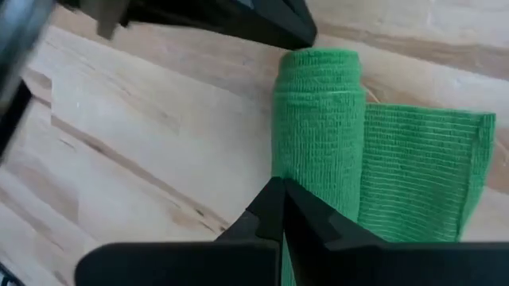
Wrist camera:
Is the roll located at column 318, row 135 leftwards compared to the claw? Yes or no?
No.
